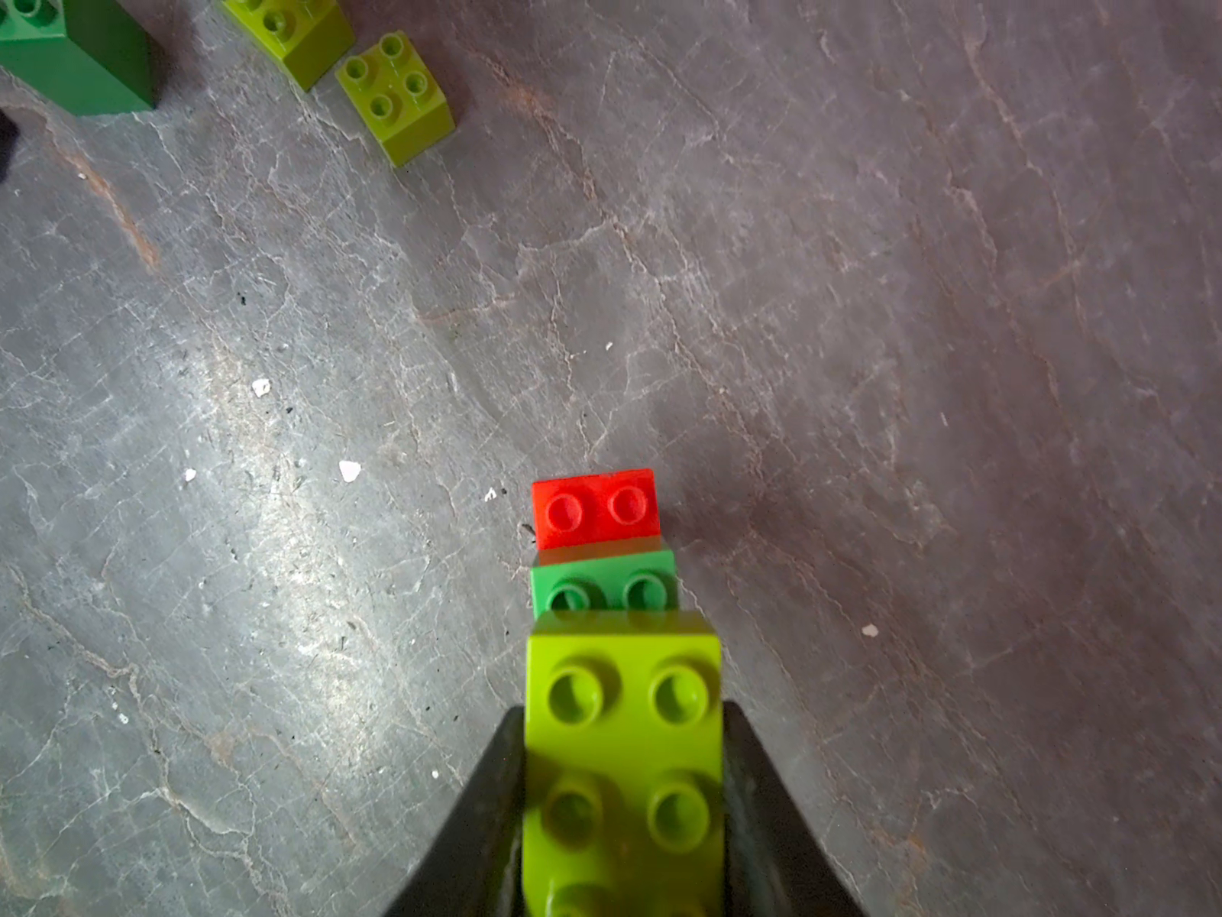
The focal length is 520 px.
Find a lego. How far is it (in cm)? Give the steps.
Location: (393, 90)
Opposite edges: (363, 119), (431, 75)
Span in the image = sqrt((431 - 363)**2 + (119 - 75)**2) = 81 px
Physical span ~ 3.1 cm
Distance = focal length * physical span / span in the image = 520 * 3.1 / 81 = 19.9 cm
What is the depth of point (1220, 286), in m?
0.26
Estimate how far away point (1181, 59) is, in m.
0.26
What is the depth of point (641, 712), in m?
0.08
